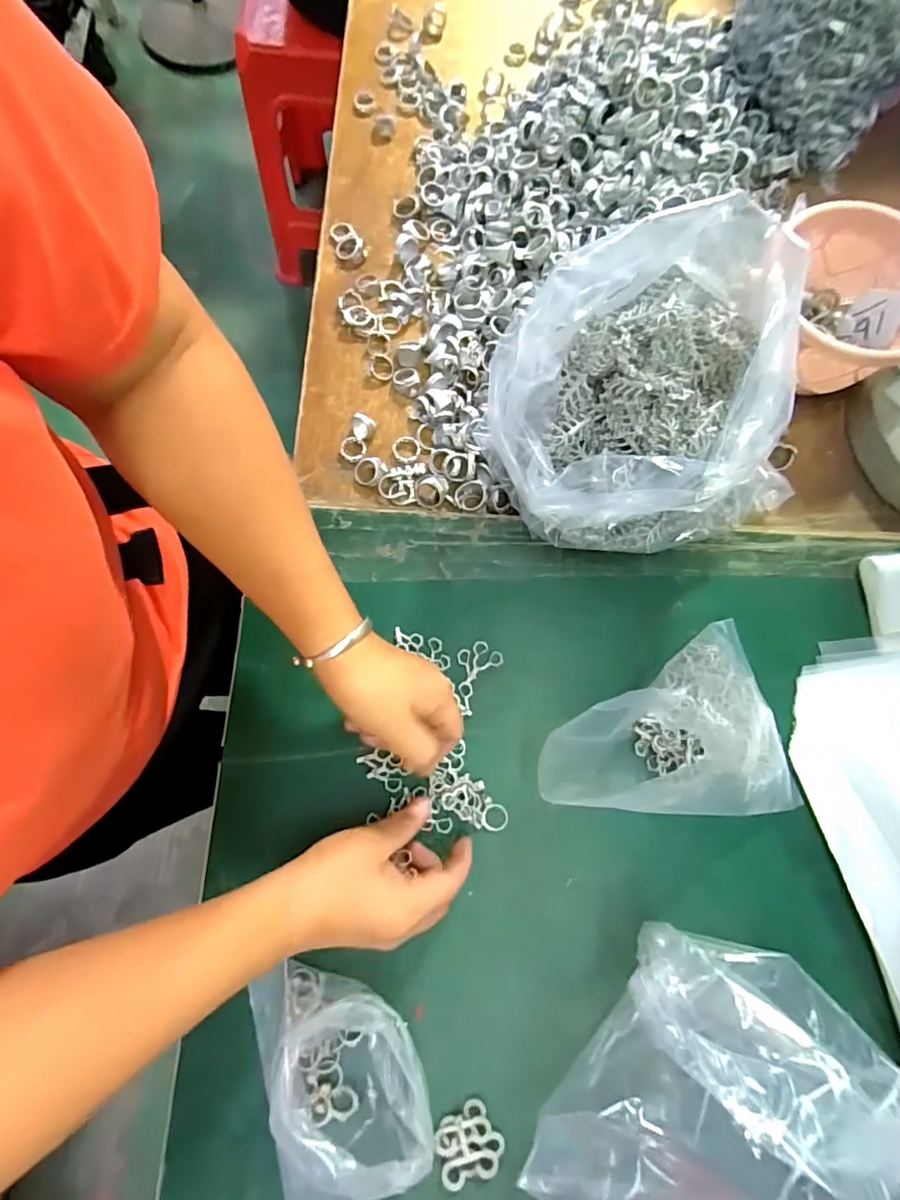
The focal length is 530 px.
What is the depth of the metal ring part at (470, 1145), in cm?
34.4
